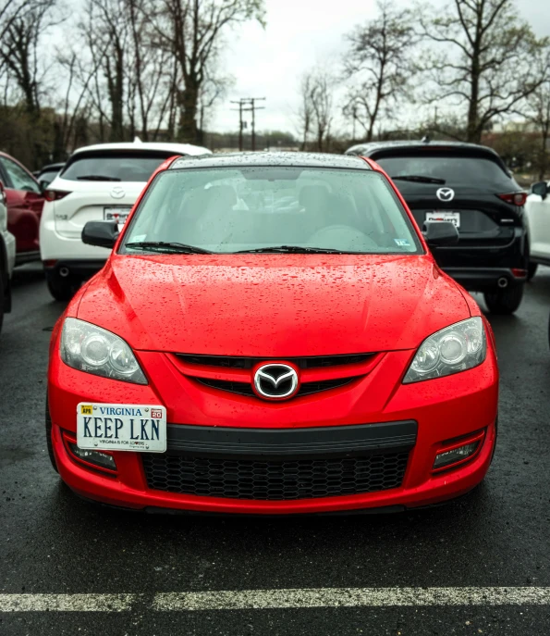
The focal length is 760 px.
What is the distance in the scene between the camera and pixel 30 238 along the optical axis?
9.34 m

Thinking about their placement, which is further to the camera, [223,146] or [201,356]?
[223,146]

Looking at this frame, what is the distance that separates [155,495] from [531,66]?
107 feet

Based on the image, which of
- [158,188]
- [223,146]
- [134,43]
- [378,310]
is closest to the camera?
[378,310]

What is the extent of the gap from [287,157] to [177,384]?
2.28m

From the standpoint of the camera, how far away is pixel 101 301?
3074mm

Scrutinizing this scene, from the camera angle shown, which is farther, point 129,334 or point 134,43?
point 134,43

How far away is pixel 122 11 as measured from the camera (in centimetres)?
4228

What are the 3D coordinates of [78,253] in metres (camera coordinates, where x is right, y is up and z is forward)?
(-1.94, 0.64, 7.53)

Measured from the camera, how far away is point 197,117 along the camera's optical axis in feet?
121

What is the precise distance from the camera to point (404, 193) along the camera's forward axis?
691cm

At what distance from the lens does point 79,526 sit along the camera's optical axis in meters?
2.93

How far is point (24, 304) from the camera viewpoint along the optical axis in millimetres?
8219

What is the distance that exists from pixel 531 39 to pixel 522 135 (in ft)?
16.8

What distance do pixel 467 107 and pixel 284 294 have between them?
3115 cm

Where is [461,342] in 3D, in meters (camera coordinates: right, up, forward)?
(0.70, -0.09, 2.86)

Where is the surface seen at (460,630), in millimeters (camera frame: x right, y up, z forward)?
(547, -920, 2248)

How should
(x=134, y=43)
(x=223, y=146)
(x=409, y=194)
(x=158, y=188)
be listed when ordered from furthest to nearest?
(x=223, y=146), (x=134, y=43), (x=409, y=194), (x=158, y=188)

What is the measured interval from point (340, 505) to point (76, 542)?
0.99 m

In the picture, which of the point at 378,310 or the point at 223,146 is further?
the point at 223,146

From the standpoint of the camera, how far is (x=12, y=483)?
3.34 m

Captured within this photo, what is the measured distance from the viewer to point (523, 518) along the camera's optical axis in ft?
9.87

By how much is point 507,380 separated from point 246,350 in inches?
120
